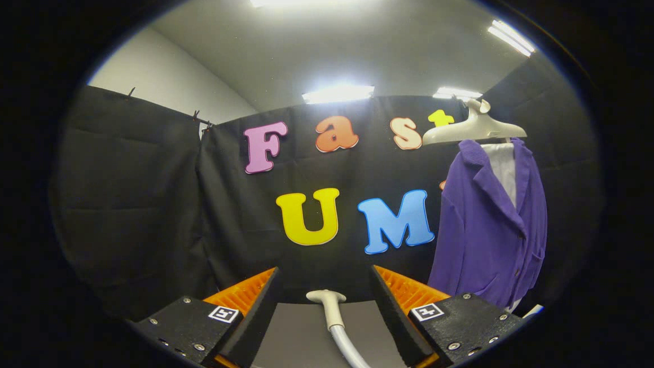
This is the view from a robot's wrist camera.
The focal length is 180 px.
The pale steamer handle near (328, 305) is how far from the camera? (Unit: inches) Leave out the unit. 14
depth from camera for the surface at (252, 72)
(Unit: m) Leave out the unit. 1.74
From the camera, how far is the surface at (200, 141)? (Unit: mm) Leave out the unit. 927
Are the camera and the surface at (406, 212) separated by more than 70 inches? nope
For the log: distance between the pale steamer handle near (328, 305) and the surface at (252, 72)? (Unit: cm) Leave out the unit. 253
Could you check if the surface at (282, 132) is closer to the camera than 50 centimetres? nope
